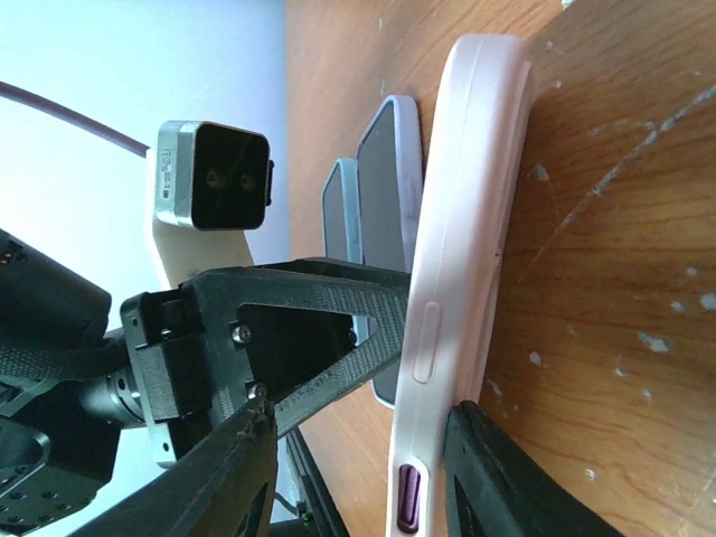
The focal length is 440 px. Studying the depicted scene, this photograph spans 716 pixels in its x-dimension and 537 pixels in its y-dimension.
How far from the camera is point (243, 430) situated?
2.90 inches

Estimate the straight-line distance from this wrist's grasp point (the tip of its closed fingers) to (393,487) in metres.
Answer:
0.017

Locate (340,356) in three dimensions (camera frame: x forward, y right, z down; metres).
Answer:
(0.193, -0.007, 0.039)

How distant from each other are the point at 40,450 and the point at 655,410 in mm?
252

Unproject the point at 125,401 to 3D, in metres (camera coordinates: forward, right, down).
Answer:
(0.202, -0.108, 0.063)

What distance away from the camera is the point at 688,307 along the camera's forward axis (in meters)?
0.087

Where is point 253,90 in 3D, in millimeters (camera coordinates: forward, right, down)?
(722, -173, -292)

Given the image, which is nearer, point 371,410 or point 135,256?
point 371,410

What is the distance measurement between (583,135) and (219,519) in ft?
0.382

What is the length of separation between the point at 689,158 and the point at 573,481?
0.087 m

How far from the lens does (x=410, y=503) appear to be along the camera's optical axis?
0.094 metres

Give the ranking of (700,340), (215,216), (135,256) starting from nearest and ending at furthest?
1. (700,340)
2. (215,216)
3. (135,256)

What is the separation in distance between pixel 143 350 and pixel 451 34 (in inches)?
6.72

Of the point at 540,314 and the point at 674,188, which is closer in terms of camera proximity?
the point at 674,188

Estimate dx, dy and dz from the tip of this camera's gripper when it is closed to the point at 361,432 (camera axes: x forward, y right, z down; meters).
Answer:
(0.218, 0.002, 0.086)

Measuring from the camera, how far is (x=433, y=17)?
192mm

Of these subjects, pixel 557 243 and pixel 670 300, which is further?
pixel 557 243

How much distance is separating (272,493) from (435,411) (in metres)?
0.039

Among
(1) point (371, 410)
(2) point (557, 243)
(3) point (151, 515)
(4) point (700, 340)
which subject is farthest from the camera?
(1) point (371, 410)

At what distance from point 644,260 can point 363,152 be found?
0.601ft

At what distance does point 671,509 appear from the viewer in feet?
0.301

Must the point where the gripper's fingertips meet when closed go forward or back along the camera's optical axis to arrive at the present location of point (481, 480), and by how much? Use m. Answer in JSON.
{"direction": "back", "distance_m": 0.027}

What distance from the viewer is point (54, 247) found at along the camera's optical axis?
2.106ft

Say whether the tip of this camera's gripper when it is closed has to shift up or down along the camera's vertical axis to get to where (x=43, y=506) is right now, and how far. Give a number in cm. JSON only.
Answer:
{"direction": "down", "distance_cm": 9.2}

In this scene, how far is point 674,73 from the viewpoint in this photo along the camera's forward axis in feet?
0.293

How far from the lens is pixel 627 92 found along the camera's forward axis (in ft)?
0.328

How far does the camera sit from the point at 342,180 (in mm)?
297
